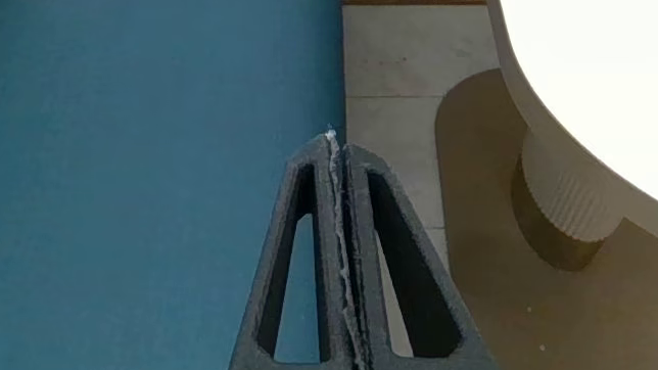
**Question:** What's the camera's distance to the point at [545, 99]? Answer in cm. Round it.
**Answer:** 34

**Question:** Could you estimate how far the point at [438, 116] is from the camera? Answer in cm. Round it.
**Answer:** 124

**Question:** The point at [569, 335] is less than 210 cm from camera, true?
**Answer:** Yes

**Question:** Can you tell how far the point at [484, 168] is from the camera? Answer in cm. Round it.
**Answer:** 117

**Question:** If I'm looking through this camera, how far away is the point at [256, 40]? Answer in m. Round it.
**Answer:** 0.80

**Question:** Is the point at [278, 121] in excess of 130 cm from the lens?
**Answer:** No

